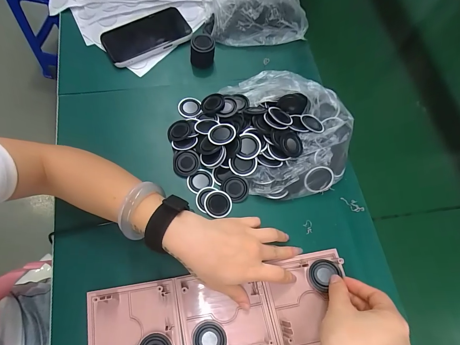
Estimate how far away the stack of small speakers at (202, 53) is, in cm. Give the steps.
Endpoints: (202, 33), (202, 69)
True size ≈ 6.0 cm
Size in pixels = 69 − 33 = 36 px
Focal length ≈ 250 px
Distance = focal length × true size ÷ size in pixels = 250 × 6.0 ÷ 36 = 41.7 cm
